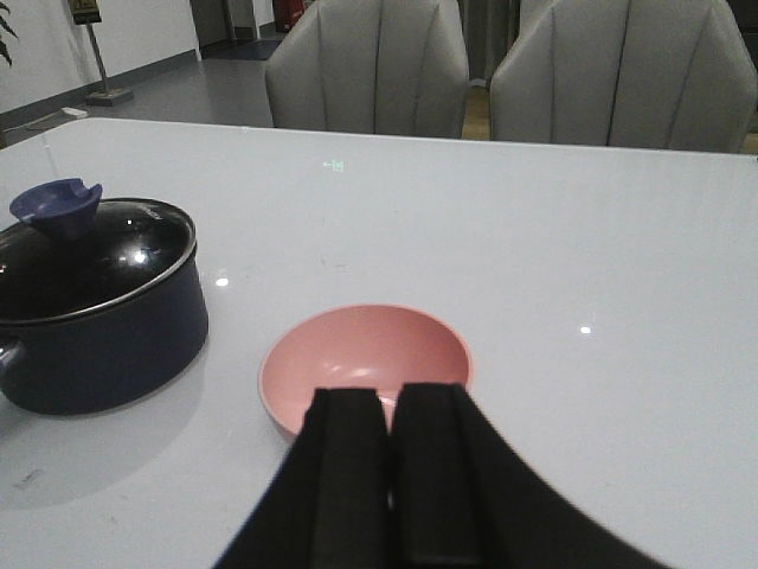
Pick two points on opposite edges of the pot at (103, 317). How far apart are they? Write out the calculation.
Physical size: about 16.7 cm
Opposite edges: (104, 200), (104, 409)
Apparent size = 409 - 200 = 209 px
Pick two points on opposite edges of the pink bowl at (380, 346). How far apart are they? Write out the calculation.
Physical size: about 13.5 cm
Opposite edges: (258, 377), (468, 354)
Apparent size = sqrt((468 - 258)^2 + (377 - 354)^2) = 211 px
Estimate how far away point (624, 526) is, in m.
0.33
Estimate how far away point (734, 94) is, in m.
1.01
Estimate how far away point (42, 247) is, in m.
0.44
